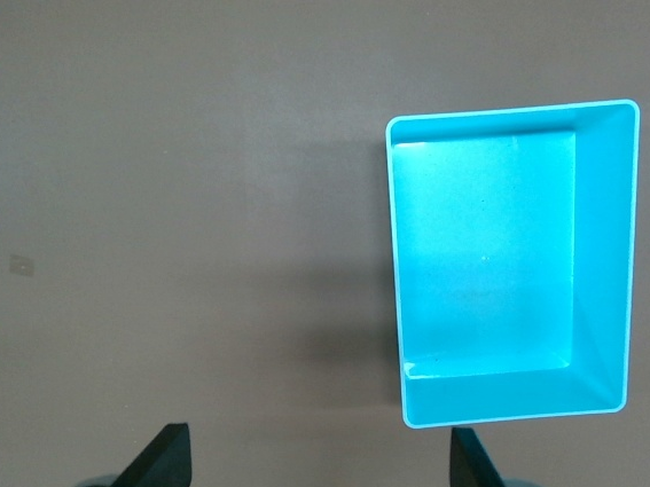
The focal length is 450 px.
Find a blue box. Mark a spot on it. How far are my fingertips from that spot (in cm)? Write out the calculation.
Where the fingertips would meet: at (324, 438), depth ≈ 16.4 cm
Blue box: at (515, 199), depth ≈ 53.0 cm
Forward = object depth - fingertip depth = 53.0 - 16.4 = 36.6 cm
Right of the fingertips ≈ 20.4 cm
Down from the fingertips ≈ -15.2 cm
Distance = √(forward² + right² + down²) = √(36.6² + 20.4² + (-15.2)²) = 44.6 cm
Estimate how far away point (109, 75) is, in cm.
49.9
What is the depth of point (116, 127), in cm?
51.0
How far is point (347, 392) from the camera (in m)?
0.575
